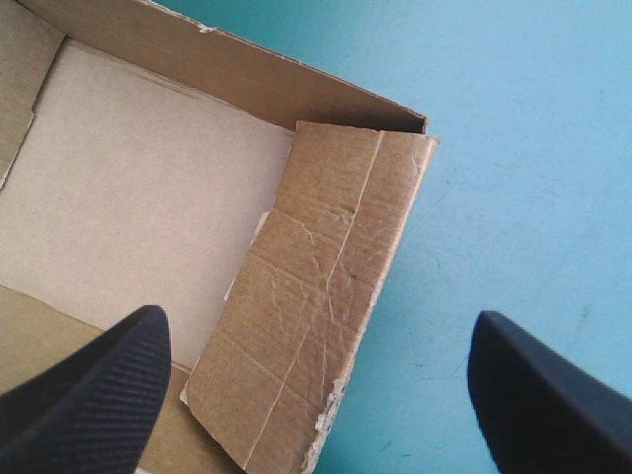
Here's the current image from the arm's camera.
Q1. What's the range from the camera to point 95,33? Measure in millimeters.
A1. 302 millimeters

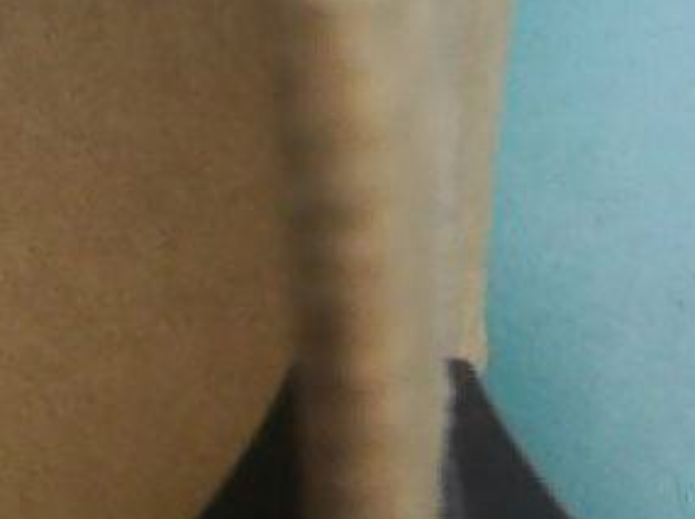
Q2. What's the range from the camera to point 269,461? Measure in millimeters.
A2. 99 millimeters

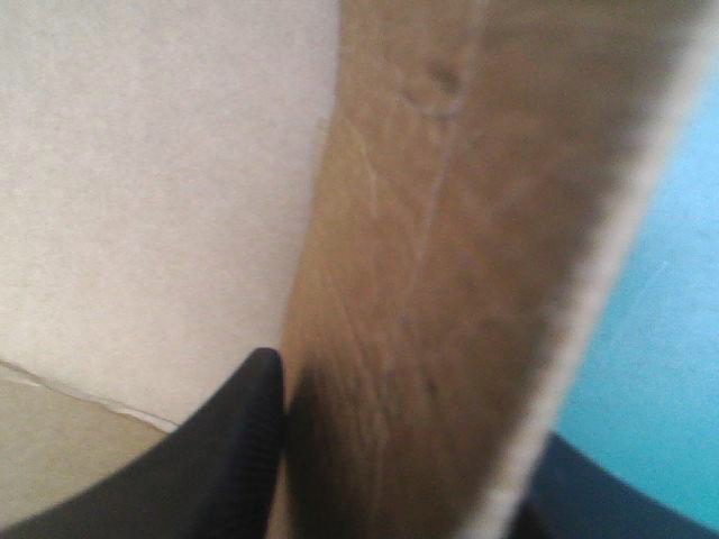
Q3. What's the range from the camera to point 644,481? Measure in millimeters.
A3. 158 millimeters

